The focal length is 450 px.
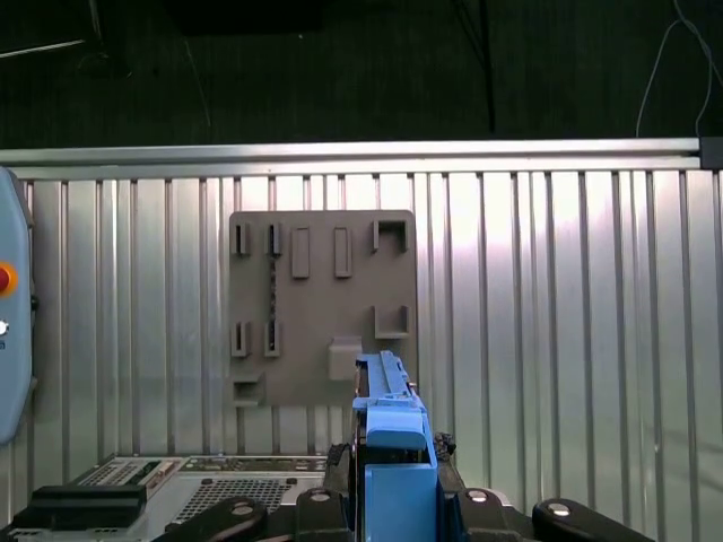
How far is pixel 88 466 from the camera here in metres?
0.496

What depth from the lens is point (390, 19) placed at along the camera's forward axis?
4.312 ft

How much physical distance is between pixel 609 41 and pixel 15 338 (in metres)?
1.598

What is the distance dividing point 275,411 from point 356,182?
27.4cm

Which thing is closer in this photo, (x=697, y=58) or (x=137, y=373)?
(x=137, y=373)

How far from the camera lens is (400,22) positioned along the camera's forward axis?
4.312 ft

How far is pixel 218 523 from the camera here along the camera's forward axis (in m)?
0.096

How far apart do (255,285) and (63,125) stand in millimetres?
1213

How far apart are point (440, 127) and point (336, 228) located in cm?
93.6

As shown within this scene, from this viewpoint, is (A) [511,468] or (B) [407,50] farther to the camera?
(B) [407,50]

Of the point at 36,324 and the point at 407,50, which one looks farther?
the point at 407,50

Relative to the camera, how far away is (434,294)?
0.508m

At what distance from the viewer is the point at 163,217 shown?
505mm

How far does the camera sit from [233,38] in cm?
132.0

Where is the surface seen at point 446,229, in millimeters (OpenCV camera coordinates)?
(97, -53, 510)

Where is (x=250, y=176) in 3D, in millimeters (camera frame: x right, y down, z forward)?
(-127, -113, 508)

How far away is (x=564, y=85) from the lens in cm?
131.5

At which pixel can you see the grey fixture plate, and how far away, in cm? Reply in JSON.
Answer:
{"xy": [322, 306], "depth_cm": 49.6}
